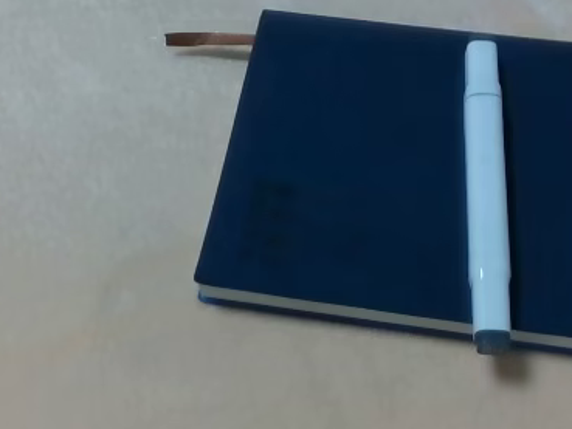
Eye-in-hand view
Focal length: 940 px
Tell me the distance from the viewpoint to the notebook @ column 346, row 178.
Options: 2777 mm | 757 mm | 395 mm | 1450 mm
395 mm
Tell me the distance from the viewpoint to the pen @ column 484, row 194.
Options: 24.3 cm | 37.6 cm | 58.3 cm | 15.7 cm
37.6 cm
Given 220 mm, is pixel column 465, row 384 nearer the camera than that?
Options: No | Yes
No
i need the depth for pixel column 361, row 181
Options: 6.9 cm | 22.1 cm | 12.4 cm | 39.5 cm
39.5 cm
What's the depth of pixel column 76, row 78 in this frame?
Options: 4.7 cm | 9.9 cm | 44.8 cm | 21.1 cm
44.8 cm
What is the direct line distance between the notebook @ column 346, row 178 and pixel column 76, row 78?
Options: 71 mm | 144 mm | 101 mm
144 mm
